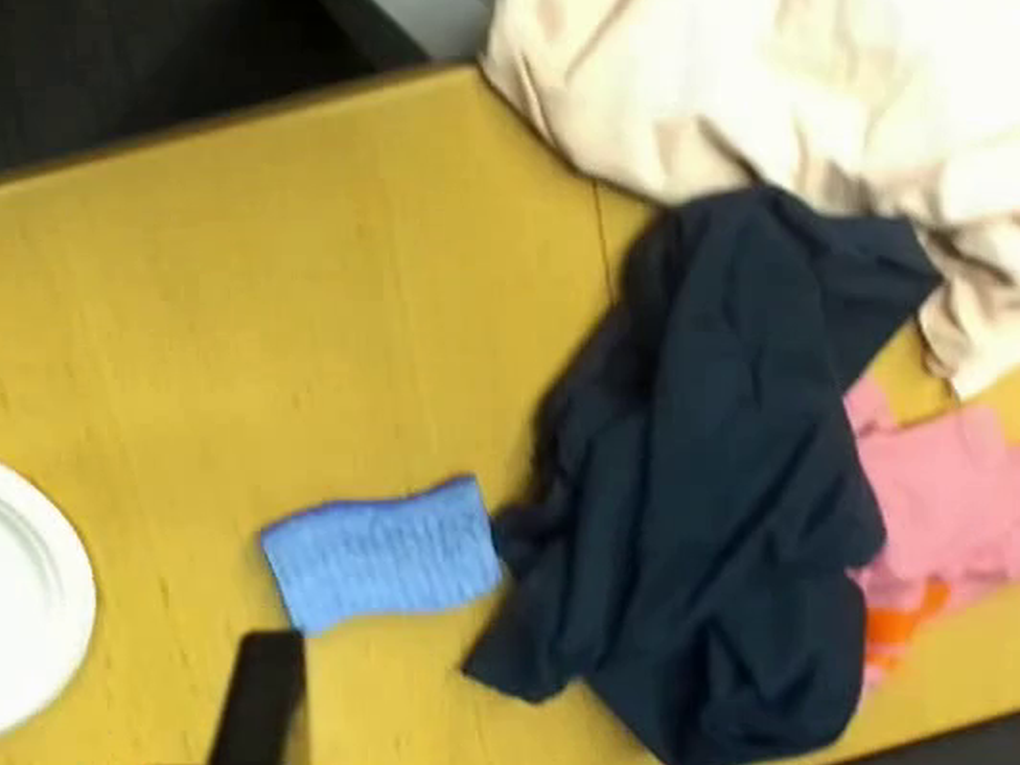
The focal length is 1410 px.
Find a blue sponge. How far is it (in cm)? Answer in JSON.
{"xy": [363, 556], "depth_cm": 68.4}
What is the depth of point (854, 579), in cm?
68.4
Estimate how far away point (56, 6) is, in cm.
129.0
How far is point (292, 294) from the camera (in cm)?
64.3
